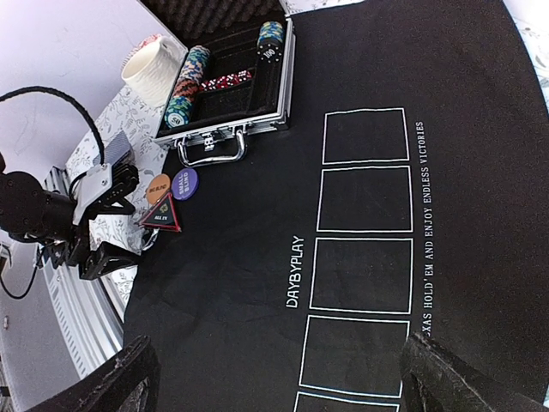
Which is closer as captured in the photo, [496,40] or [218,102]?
[496,40]

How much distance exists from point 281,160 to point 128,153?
0.269m

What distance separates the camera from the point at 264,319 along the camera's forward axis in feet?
0.914

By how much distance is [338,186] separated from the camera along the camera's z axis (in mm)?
302

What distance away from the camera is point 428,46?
12.61 inches

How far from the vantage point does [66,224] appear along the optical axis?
0.284 metres

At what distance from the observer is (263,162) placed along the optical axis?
0.349 metres

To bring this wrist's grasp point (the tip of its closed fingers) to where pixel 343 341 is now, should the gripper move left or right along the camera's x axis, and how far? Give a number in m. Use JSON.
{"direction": "right", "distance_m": 0.060}

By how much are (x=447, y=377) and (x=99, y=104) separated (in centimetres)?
82.1

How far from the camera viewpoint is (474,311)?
205 millimetres

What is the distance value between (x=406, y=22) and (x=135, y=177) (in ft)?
1.401

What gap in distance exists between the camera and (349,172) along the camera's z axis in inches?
11.91

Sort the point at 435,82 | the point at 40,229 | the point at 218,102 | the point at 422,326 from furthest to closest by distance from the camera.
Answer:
1. the point at 218,102
2. the point at 435,82
3. the point at 40,229
4. the point at 422,326

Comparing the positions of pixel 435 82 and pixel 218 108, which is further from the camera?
pixel 218 108

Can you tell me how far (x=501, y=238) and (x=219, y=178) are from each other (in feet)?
1.076

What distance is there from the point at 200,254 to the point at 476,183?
1.030 feet

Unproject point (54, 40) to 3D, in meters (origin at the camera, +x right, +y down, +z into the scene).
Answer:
(-0.504, -0.371, 0.458)

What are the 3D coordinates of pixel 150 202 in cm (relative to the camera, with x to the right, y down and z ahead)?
(-18.3, -0.3, 40.0)

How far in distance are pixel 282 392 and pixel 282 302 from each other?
0.092 meters

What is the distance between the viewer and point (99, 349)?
345mm

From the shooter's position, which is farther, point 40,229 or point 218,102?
point 218,102

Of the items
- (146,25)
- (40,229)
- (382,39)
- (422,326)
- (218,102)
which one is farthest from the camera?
(146,25)

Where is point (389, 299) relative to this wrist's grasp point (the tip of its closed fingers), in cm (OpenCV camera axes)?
(10.1, 3.3, 14.8)

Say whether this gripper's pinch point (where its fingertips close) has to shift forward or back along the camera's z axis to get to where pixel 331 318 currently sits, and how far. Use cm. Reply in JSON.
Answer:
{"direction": "forward", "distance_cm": 16.2}

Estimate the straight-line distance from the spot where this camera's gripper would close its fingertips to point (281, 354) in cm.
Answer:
18.9

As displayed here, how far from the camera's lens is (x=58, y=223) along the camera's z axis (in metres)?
0.275

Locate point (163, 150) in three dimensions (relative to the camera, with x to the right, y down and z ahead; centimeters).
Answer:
(-17.9, -8.5, 43.7)
